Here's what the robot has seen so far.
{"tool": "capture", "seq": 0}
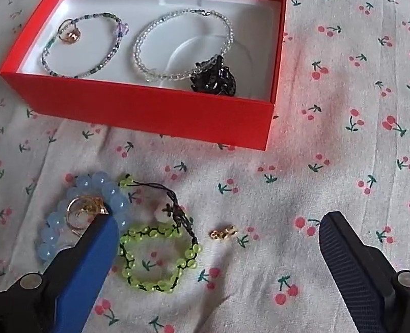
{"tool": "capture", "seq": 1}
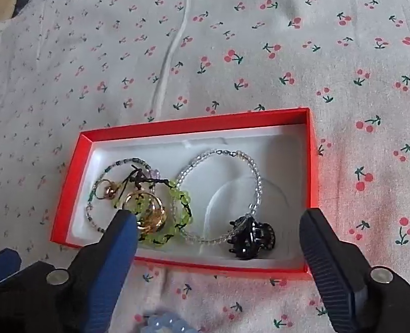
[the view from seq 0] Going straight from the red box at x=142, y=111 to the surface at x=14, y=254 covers 136 mm.
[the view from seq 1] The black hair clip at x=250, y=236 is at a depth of 160 mm.
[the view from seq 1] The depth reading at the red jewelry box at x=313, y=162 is 158 mm.
